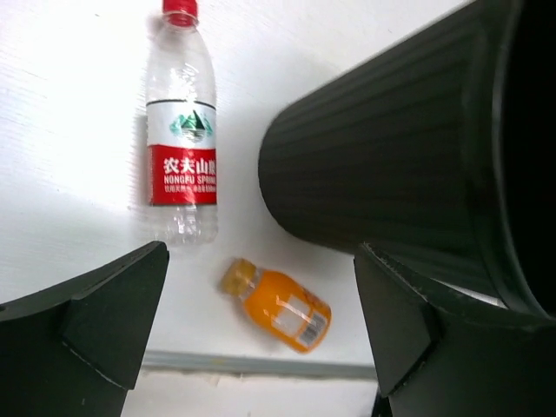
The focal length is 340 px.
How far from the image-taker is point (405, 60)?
213 mm

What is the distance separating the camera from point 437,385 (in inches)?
2.96

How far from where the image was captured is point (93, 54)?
1.001ft

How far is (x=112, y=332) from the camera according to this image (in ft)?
0.332

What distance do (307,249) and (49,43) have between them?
1.096ft

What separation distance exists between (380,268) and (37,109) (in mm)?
310

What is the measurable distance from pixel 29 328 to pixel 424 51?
22.4 centimetres

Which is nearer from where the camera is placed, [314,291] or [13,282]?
[13,282]

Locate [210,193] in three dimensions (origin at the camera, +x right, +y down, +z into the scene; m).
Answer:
(-0.054, -0.016, 0.303)

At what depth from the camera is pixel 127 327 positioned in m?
0.111

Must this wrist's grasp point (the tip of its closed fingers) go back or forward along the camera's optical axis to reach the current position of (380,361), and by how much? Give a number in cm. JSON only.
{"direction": "back", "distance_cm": 3.4}

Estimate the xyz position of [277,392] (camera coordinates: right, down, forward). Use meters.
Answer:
(0.007, 0.219, 0.411)

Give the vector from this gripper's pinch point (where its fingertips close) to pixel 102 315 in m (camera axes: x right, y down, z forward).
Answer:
(-0.042, 0.013, -0.054)

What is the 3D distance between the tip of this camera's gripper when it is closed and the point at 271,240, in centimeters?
25.5

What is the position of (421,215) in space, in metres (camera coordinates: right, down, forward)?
(0.087, 0.002, 0.197)

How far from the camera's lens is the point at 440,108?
17.8 cm

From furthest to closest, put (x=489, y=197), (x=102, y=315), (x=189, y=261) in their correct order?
(x=189, y=261) → (x=489, y=197) → (x=102, y=315)

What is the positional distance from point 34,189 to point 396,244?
0.295 meters

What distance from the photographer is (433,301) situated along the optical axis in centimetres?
8.1

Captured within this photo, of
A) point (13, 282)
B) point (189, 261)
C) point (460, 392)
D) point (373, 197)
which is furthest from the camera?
point (189, 261)

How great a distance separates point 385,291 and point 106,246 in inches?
11.11

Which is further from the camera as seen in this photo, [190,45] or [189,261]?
[189,261]

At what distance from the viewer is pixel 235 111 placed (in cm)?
37.7

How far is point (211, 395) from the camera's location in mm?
367

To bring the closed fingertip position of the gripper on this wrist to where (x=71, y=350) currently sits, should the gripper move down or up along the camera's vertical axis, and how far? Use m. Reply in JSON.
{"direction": "down", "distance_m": 0.017}

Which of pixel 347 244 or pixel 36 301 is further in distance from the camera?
pixel 347 244

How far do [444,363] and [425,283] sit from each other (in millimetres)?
28
